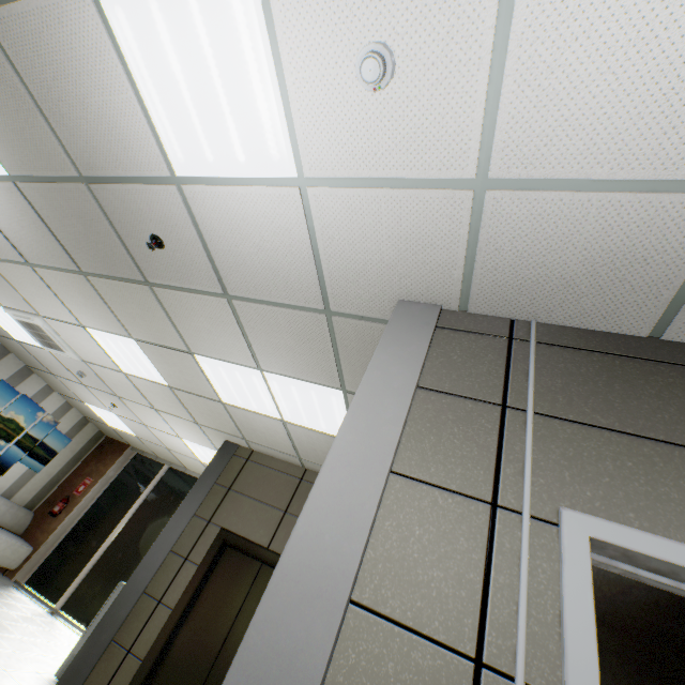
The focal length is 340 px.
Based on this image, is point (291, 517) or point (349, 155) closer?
point (349, 155)

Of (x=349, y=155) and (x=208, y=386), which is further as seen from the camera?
(x=208, y=386)

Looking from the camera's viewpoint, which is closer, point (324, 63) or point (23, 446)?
point (324, 63)

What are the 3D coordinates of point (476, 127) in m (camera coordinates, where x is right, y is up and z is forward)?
(0.60, 0.96, 1.53)

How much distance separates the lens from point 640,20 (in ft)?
3.78

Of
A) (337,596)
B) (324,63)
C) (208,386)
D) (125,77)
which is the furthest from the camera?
(208,386)

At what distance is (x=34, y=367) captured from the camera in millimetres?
7555

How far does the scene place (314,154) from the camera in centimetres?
189

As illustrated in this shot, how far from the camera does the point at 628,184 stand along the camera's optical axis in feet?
4.83

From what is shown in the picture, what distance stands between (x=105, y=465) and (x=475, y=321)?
10.4m

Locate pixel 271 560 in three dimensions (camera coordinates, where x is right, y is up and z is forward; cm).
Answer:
(-92, -283, 445)

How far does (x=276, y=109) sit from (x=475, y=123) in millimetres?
1013

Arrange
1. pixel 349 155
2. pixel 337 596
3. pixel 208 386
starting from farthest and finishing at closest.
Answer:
pixel 208 386 → pixel 349 155 → pixel 337 596

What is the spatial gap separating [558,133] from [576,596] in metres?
1.74

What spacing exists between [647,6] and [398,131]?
2.97 feet

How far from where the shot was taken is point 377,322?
2607 millimetres

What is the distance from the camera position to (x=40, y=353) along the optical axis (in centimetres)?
660

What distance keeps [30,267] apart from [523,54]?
5356mm

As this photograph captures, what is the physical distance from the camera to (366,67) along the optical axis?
4.80 ft

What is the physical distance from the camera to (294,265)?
251 cm

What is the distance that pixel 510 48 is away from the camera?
132 cm

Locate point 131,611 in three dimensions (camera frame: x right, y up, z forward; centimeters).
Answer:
(-264, -336, 427)

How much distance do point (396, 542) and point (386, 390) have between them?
2.35 feet
